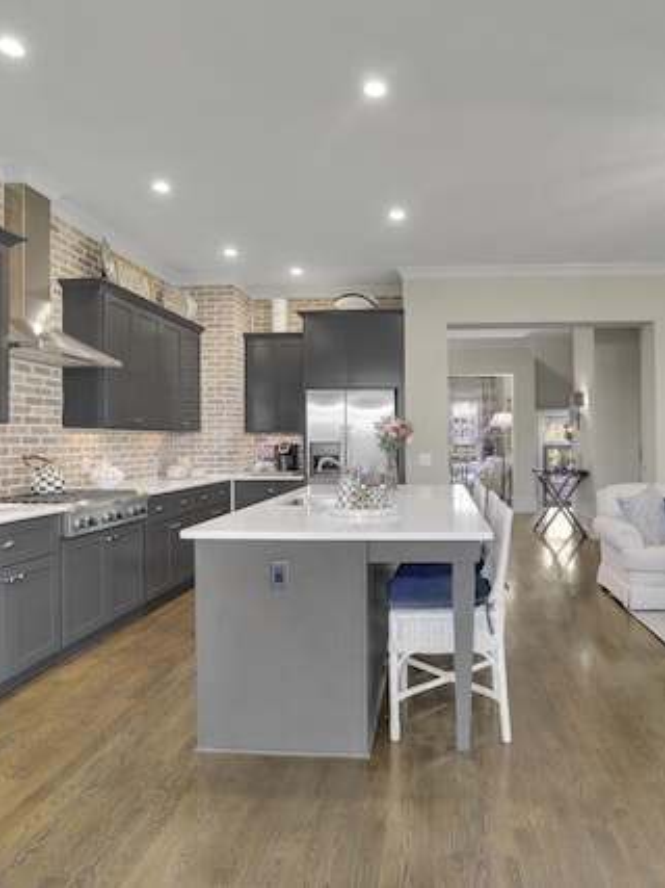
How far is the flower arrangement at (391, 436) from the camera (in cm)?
336.1
